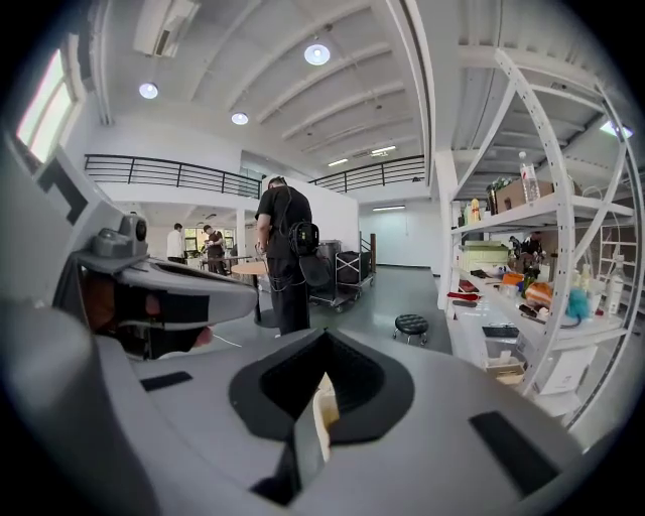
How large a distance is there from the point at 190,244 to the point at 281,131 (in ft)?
25.505

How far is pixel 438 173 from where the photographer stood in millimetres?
1724

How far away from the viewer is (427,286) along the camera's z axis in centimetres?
294.1

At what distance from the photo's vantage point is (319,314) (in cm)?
204.5

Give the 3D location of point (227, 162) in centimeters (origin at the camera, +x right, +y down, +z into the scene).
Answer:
(-352.6, -330.5, 452.2)

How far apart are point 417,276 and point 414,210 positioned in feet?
7.776

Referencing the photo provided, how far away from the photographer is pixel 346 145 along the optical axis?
19.563ft

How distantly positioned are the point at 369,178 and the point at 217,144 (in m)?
5.545

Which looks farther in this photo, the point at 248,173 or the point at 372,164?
the point at 248,173

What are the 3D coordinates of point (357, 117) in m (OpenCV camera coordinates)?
(1.165, -4.834, 4.292)

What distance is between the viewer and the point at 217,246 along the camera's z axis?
10.660 ft

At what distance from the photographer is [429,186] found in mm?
3268

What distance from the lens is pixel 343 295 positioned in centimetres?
231.8

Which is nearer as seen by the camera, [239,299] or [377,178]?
[239,299]

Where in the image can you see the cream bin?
[325, 412]

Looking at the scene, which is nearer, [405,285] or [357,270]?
[357,270]

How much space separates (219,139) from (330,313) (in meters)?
6.638

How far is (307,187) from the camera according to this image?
393.5 cm
